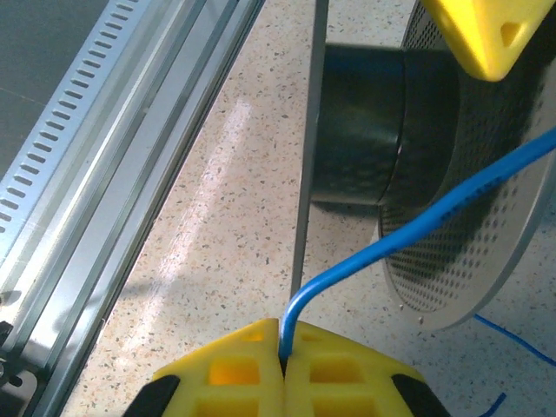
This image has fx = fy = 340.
[INFO] the point at (193, 320) depth from viewpoint: 260 mm
[INFO] the point at (162, 155) distance from viewpoint: 291 mm
[INFO] the point at (104, 268) → the point at (15, 276) length: 73 mm
[INFO] the point at (90, 333) distance to camera: 259 mm
[INFO] the point at (128, 33) depth from viewpoint: 318 mm
[INFO] more remote of the point at (481, 43) and the point at (104, 268): the point at (104, 268)
[INFO] the point at (15, 276) camera distance: 270 mm
